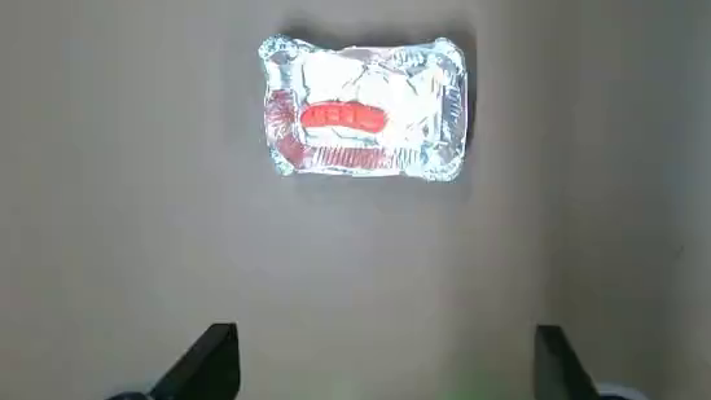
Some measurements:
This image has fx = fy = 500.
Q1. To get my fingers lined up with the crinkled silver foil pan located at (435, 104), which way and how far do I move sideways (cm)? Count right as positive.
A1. 2.3

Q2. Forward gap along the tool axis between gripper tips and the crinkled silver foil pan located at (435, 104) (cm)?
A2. 44.0

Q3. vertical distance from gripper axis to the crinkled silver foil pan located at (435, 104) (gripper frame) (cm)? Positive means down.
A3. -7.2

